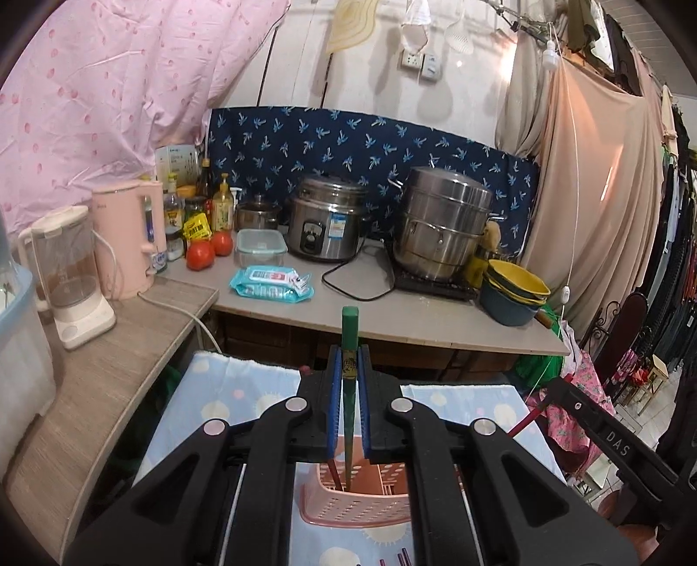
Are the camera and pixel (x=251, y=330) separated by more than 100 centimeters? Nope
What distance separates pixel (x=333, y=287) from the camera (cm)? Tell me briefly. About 72.4 centimeters from the camera.
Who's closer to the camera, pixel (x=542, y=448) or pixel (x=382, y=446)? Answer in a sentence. It's pixel (x=382, y=446).
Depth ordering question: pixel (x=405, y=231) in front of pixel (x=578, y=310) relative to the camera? Yep
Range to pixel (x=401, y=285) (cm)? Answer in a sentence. The depth is 78.3 centimeters.
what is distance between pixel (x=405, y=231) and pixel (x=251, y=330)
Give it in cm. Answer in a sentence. It's about 53.6 centimeters.
